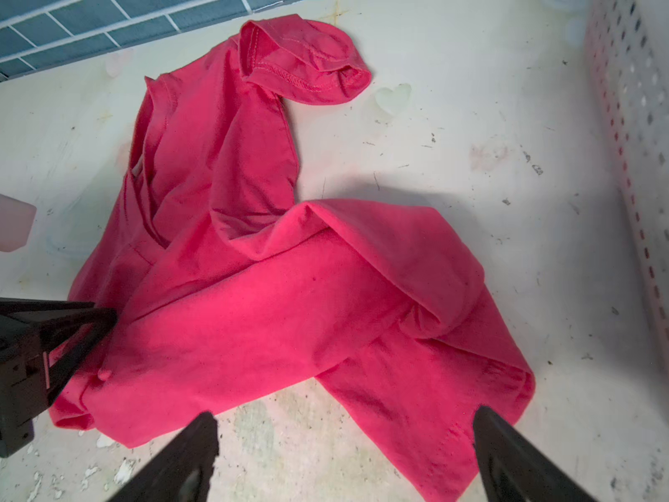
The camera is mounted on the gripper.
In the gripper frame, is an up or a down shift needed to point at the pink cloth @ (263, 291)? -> down
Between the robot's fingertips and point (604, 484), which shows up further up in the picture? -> the robot's fingertips
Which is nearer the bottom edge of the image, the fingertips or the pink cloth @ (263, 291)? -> the fingertips
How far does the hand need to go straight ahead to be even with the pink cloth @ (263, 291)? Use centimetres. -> 10.8
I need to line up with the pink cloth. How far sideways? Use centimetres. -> left by 5.3
